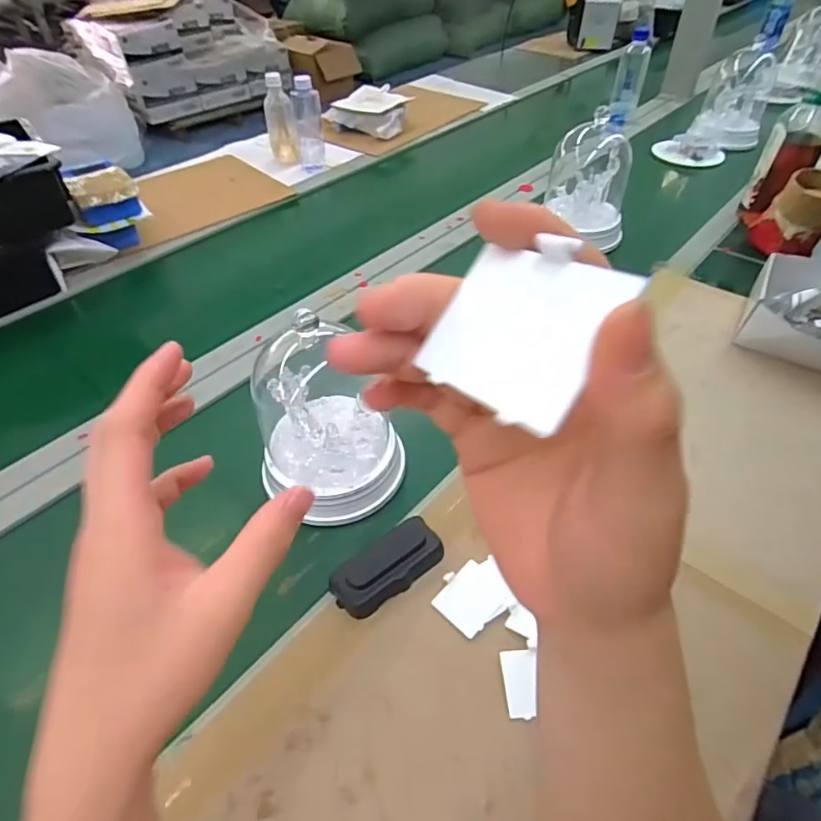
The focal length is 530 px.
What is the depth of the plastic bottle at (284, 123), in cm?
115.4
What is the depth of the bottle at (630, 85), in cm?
122.8
